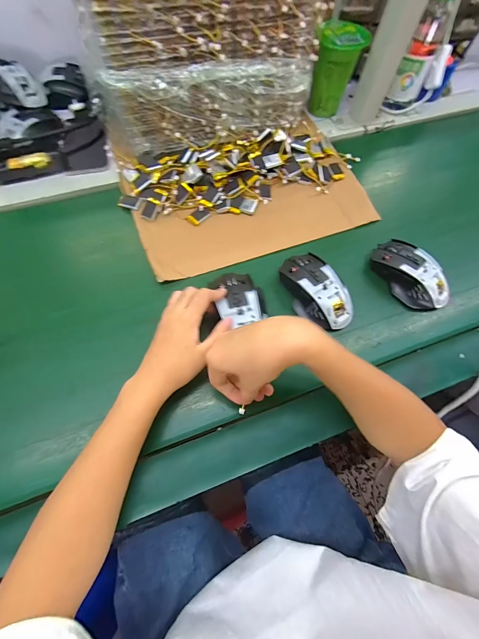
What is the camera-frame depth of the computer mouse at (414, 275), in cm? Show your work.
Opposite edges: (385, 242), (439, 308)
Real span parallel to the image plane ≈ 11.9 cm
Span in the image = √((439 − 385)² + (308 − 242)²) = 85 px
Focal length ≈ 290 px
Depth = focal length × real span ÷ span in the image = 290 × 11.9 ÷ 85 = 40.6 cm
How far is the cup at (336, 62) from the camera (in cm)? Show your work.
Opposite edges: (347, 21), (328, 118)
Real span parallel to the image plane ≈ 17.5 cm
Span in the image = √((347 − 328)² + (118 − 21)²) = 99 px
Depth = focal length × real span ÷ span in the image = 290 × 17.5 ÷ 99 = 51.3 cm
